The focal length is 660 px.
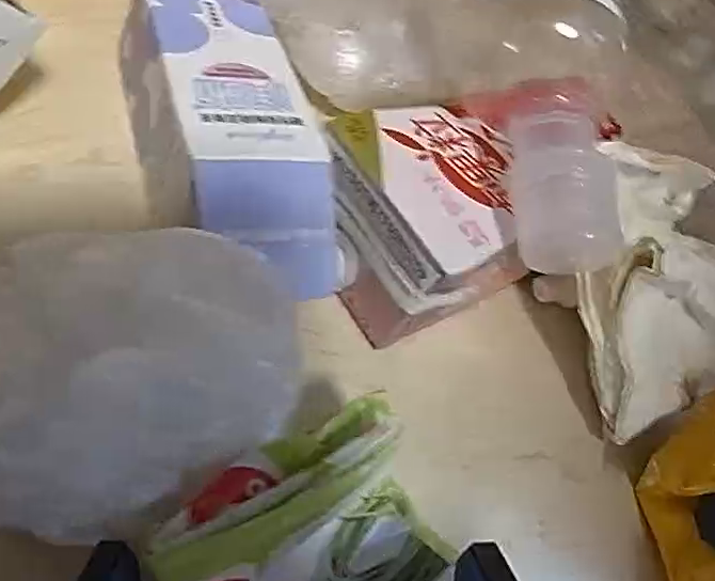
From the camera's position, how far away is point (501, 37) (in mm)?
167

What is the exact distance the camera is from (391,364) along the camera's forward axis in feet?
0.547

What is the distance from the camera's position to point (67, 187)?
155 mm

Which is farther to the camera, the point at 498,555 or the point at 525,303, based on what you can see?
the point at 525,303

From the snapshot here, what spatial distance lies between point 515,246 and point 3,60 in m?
0.131

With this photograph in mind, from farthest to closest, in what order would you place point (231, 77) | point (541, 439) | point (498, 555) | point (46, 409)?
point (541, 439) → point (231, 77) → point (498, 555) → point (46, 409)

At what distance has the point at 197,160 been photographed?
13.3 cm

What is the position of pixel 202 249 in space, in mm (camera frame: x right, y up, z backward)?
(-25, 7, -105)

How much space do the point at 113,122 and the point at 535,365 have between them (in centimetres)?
14.0

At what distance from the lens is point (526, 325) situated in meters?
0.197

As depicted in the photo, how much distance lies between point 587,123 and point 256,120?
0.082 meters

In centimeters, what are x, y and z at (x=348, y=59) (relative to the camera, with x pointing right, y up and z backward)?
(-0.1, 6.7, -18.1)

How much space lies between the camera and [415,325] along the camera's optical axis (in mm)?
167

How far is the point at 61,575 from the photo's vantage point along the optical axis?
0.349 ft

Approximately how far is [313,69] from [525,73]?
0.058 metres

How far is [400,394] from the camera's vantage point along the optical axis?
163 millimetres

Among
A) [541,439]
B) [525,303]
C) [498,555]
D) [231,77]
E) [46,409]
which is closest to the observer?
[46,409]

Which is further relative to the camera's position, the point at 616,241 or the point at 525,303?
the point at 525,303

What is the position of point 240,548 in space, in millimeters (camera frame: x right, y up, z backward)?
(-20, -44, -106)

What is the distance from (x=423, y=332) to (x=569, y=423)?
0.052m

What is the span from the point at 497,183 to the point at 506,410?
0.061 metres

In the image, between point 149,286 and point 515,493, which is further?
point 515,493

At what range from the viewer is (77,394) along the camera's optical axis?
0.263 feet
